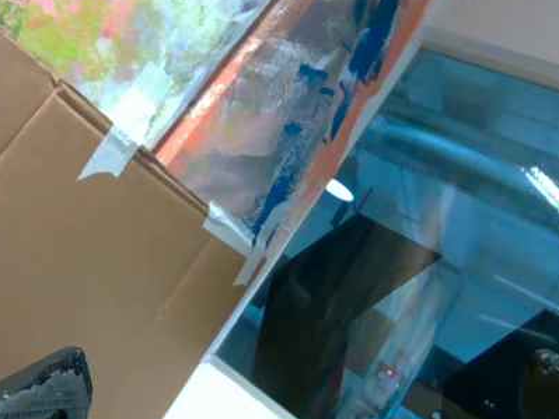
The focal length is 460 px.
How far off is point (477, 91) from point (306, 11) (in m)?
0.53

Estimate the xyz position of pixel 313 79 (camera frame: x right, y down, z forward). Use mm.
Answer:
(62, -237, 830)

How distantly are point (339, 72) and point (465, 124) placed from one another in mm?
348

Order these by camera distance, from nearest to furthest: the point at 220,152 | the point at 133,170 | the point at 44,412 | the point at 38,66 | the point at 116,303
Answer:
1. the point at 44,412
2. the point at 38,66
3. the point at 133,170
4. the point at 116,303
5. the point at 220,152

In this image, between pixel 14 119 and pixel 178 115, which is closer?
pixel 14 119

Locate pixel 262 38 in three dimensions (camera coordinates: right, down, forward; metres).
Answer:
(-0.024, -0.254, 0.679)

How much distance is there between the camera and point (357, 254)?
3.214 feet

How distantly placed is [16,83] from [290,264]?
2.261ft

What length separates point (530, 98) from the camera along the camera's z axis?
101.0 cm

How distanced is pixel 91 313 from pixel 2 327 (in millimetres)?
120

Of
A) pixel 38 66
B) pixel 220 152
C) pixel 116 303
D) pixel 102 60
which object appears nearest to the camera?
pixel 38 66

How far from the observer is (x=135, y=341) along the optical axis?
0.74 m

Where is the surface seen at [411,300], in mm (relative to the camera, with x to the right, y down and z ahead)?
(267, 184, 906)

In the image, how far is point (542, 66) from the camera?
38.99 inches

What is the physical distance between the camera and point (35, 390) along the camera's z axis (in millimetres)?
83

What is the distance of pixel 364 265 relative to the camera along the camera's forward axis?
0.97 metres

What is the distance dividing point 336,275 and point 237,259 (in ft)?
0.75

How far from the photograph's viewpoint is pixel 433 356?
84.9 centimetres

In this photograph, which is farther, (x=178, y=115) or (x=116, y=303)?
(x=116, y=303)

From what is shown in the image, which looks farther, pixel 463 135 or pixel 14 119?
pixel 463 135

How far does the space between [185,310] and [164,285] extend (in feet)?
0.32

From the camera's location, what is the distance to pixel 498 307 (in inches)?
33.39

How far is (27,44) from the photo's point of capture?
16.87 inches
